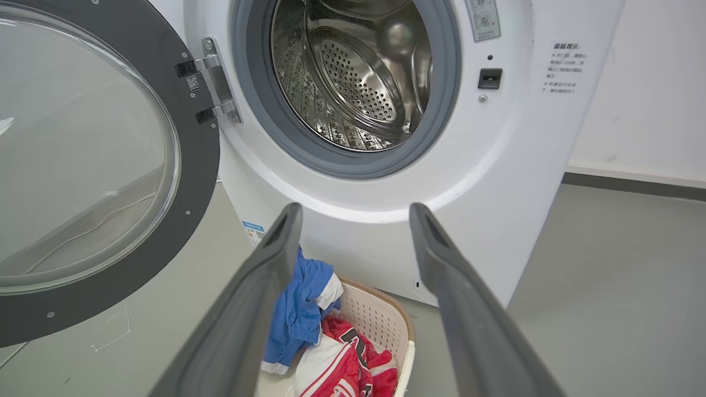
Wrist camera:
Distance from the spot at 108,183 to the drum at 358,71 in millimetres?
Approx. 603 millimetres

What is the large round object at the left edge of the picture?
A washing machine door

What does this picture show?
A gripper points toward a basket of blue, red and white clothes on the floor in front of a white front-loading washing machine with its door open.

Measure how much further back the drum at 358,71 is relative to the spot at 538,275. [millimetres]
Approx. 104 millimetres

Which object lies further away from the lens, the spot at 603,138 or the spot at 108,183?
The spot at 603,138

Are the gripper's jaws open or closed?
Open

